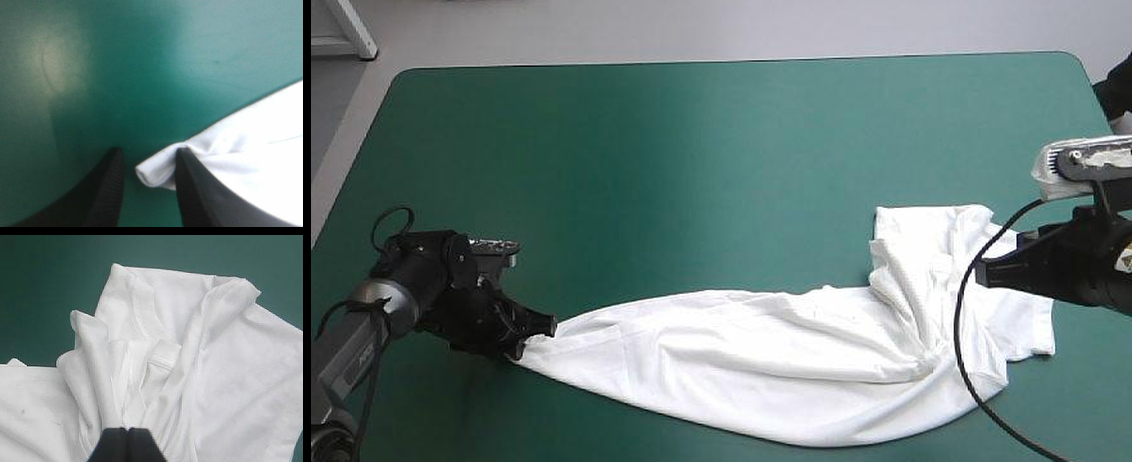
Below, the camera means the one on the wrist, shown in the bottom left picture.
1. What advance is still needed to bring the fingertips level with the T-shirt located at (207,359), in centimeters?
28
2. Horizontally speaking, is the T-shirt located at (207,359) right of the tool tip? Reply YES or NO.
YES
